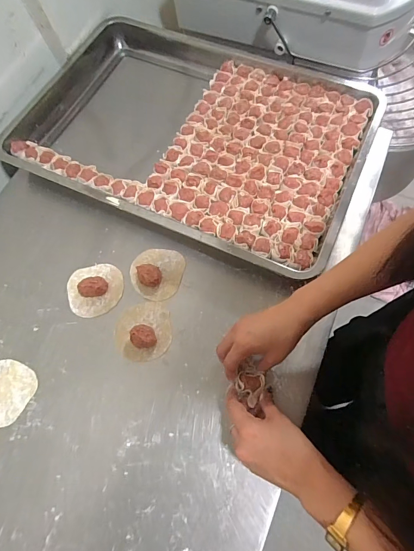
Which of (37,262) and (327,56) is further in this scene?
(327,56)

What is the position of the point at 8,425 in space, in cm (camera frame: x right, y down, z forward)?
(-25.4, 19.3, 49.9)

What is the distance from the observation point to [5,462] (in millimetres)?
486

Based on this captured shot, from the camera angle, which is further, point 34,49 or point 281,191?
point 34,49

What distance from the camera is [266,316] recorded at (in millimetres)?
412

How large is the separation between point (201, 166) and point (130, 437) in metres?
0.414

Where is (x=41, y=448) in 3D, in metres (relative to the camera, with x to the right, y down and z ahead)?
(-0.206, 0.218, 0.485)

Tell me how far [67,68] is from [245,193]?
45.8 cm

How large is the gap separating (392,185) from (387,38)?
0.401m

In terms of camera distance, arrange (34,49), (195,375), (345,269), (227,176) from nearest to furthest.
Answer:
(345,269), (195,375), (227,176), (34,49)

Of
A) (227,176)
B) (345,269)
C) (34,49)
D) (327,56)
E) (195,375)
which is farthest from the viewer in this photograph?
(327,56)

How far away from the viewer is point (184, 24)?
0.791 metres

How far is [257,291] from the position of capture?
1.701ft

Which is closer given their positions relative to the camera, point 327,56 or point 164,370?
point 164,370

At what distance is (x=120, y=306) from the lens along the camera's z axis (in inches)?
20.95

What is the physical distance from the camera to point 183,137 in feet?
1.947

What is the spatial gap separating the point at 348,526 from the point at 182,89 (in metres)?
0.749

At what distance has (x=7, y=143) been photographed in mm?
613

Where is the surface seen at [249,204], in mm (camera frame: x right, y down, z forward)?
(73, -116, 532)

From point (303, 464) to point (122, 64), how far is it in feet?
2.609

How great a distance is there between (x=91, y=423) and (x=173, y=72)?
660mm

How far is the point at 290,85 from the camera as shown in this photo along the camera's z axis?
601mm

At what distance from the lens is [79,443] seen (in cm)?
47.8
